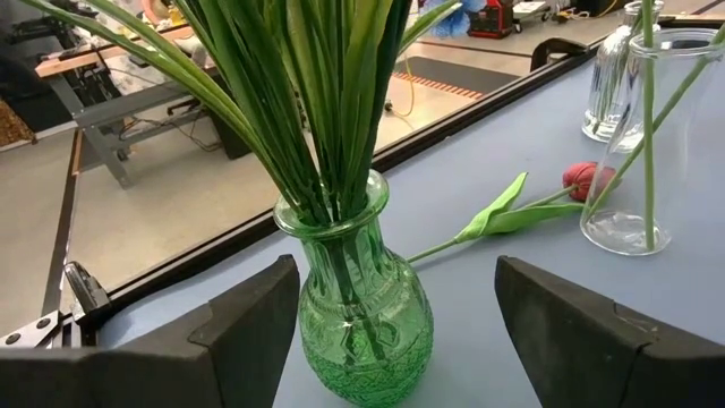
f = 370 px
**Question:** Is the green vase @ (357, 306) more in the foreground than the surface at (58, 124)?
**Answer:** yes

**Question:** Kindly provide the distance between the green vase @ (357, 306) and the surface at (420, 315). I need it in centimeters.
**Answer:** 3.9

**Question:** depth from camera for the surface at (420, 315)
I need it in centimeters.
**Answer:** 18.4

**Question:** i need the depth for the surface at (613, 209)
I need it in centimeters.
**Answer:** 26.8

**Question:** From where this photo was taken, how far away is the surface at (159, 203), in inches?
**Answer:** 87.9

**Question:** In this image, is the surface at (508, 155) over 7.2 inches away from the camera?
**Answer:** yes

